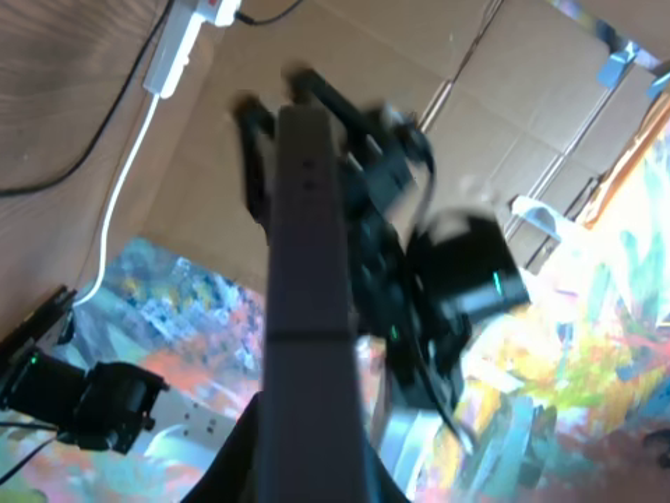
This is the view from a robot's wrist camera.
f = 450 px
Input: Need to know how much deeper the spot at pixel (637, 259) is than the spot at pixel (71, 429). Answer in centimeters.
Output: 70.4 centimeters.
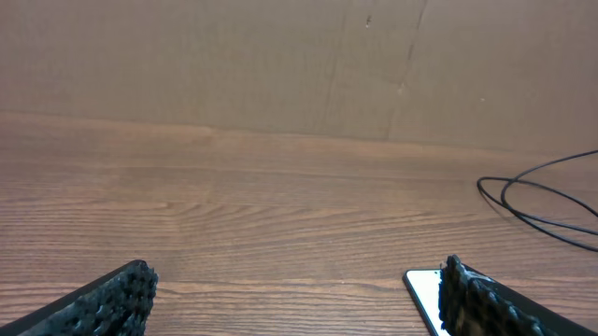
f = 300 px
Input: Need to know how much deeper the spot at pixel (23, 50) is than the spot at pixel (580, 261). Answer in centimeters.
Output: 11.4 centimeters.
